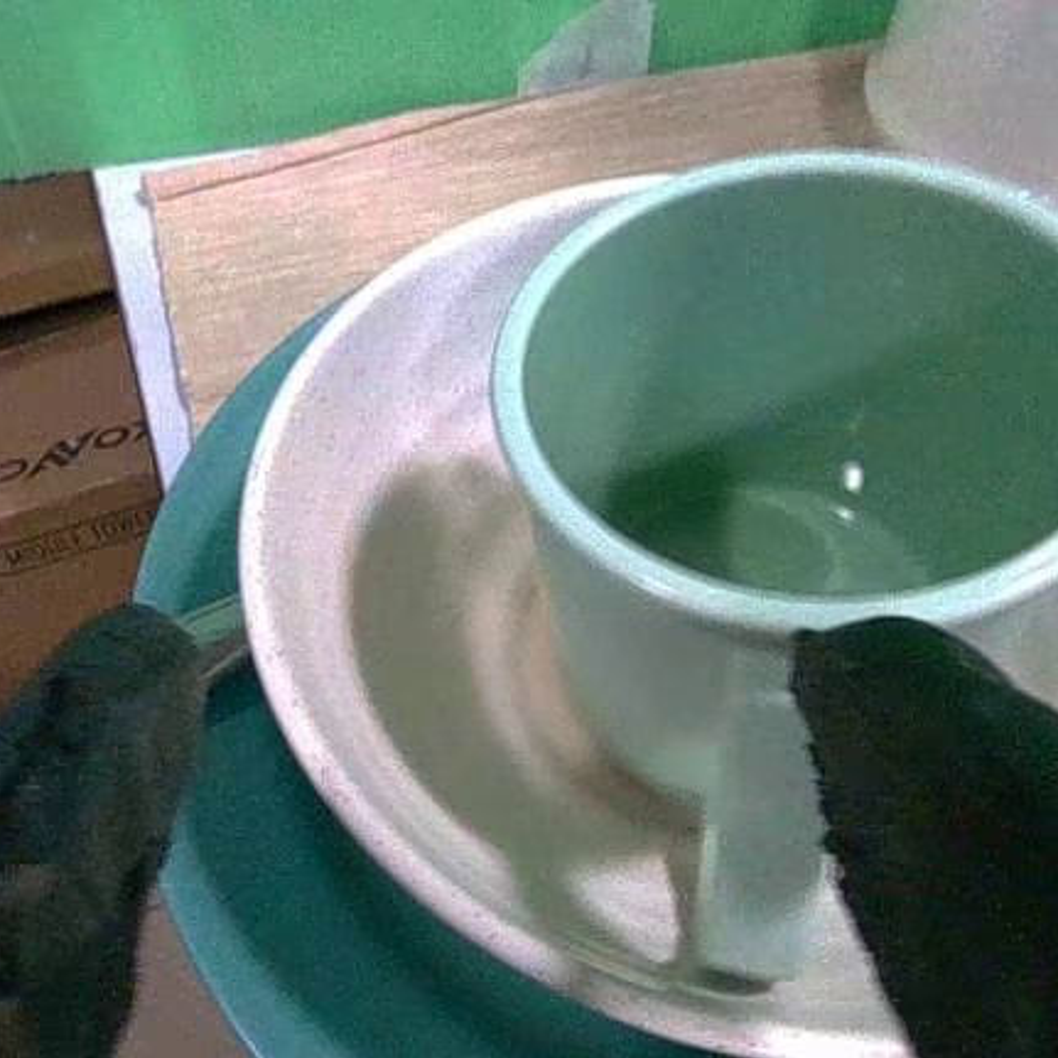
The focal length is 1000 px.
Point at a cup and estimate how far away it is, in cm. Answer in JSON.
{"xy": [838, 386], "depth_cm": 17.8}
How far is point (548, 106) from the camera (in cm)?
29.5
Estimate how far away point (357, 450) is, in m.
0.18
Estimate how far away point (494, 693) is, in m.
0.19
